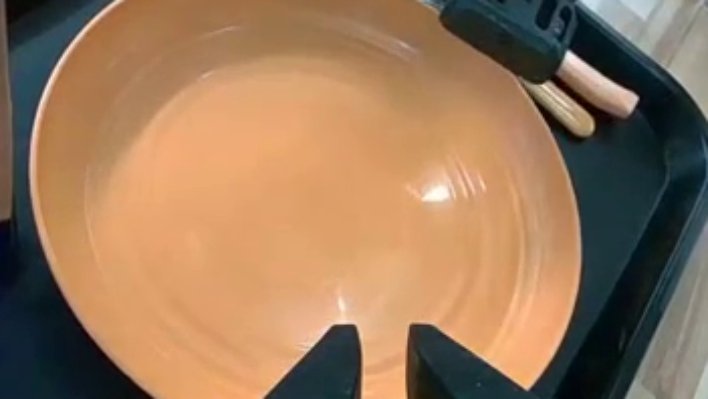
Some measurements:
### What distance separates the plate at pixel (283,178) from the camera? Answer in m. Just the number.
0.316

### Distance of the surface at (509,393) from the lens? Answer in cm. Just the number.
7.9

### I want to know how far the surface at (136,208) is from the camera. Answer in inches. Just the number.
11.1

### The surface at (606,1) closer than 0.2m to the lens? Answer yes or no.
No

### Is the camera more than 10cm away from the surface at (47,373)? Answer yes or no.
Yes

